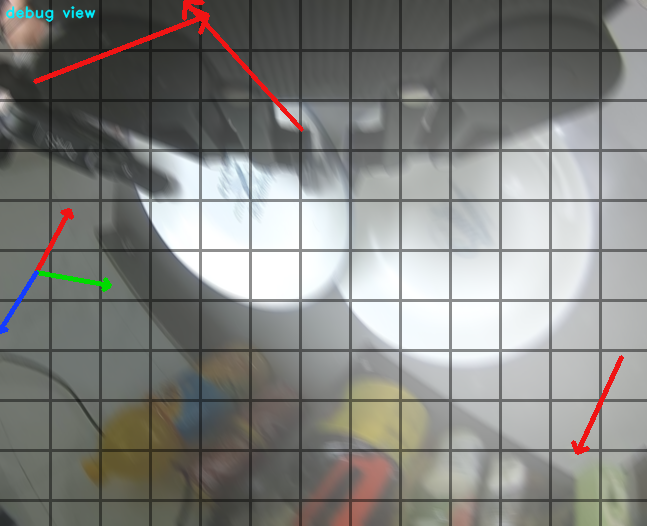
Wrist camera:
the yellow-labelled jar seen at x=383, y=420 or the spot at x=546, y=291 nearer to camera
The spot at x=546, y=291
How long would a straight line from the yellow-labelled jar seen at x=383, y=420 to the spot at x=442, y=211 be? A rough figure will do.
18 cm
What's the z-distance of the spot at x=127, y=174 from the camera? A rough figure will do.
18 cm
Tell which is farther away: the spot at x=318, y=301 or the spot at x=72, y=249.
The spot at x=72, y=249
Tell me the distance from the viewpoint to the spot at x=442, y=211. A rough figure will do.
23 cm
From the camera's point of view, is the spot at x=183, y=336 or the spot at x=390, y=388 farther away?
The spot at x=183, y=336
